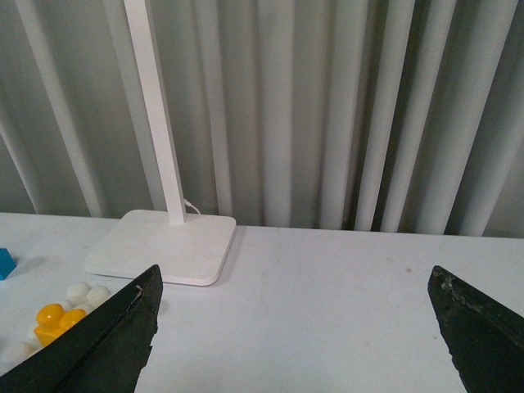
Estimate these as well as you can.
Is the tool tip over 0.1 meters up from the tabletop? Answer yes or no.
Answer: yes
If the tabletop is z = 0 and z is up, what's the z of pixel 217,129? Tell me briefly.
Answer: Its height is 0.180 meters.
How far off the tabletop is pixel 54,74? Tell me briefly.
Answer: It's 0.273 meters up.
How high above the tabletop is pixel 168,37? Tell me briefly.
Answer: Its height is 0.326 meters.
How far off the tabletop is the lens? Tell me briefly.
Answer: It's 0.349 meters up.
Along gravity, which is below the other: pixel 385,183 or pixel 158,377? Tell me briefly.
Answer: It's pixel 158,377.
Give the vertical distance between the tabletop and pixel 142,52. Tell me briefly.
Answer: It's 0.314 meters up.
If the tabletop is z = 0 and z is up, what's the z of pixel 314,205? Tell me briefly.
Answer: Its height is 0.019 meters.
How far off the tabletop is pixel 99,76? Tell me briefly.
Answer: It's 0.266 meters up.
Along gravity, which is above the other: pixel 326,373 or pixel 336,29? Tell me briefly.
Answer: It's pixel 336,29.
